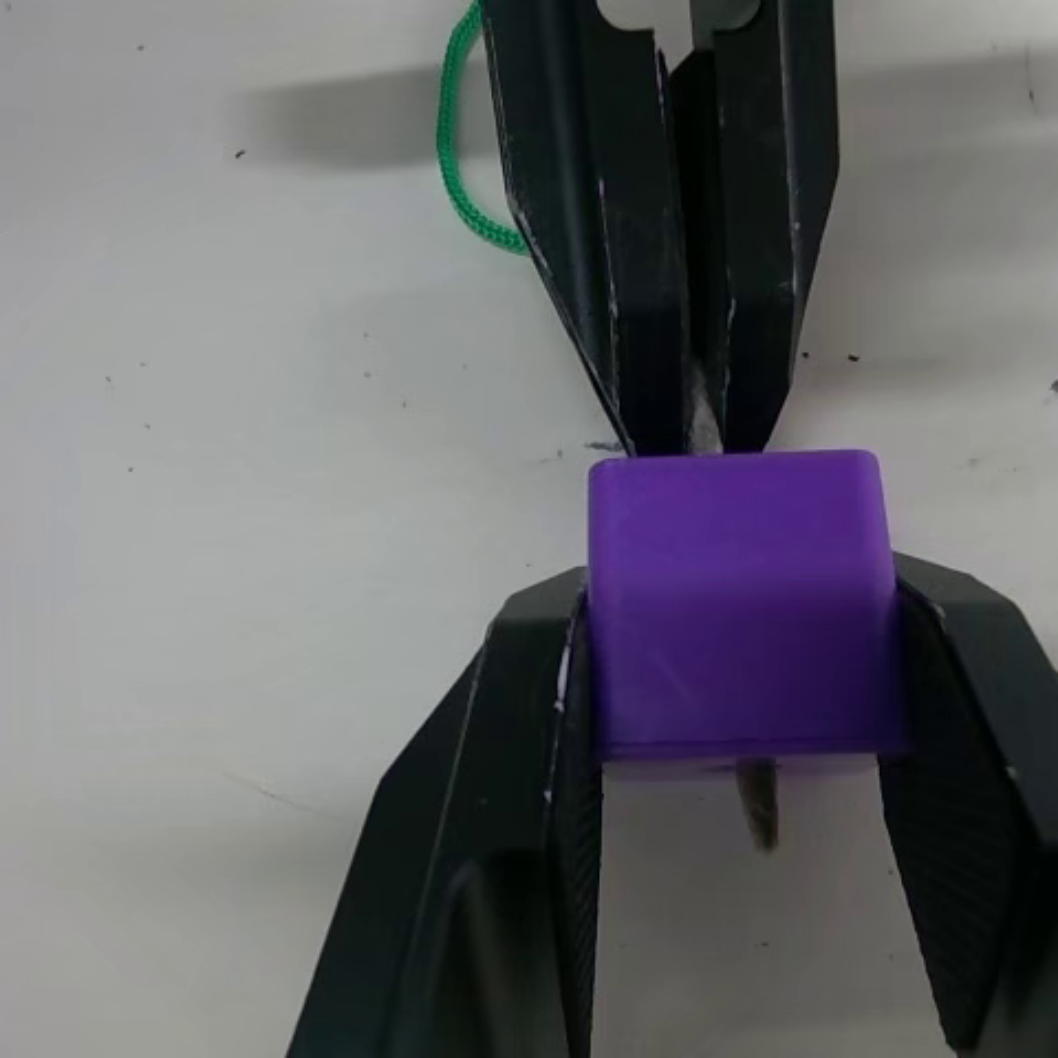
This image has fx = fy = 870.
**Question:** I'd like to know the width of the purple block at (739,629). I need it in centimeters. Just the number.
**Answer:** 2.9

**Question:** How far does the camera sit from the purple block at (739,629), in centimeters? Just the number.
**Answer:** 7.8

